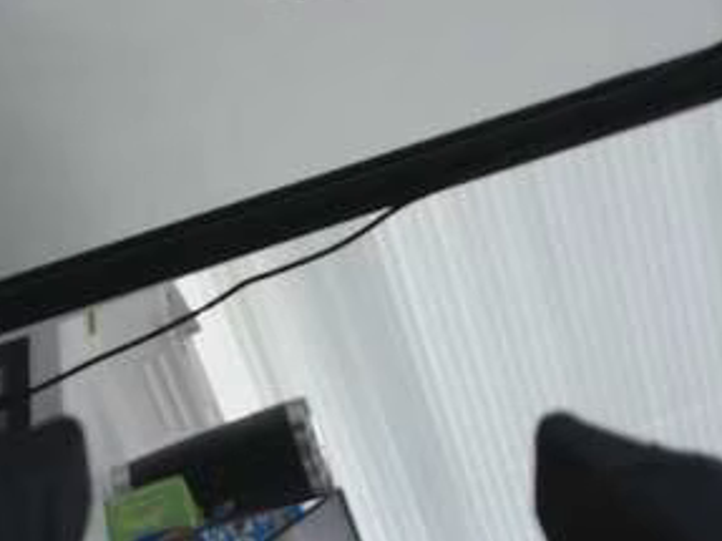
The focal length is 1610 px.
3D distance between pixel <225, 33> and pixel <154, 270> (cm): 16
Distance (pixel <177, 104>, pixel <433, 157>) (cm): 15
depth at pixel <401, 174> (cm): 79
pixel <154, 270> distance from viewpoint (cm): 76
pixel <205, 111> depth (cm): 87
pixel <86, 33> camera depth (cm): 82
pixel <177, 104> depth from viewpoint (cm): 86
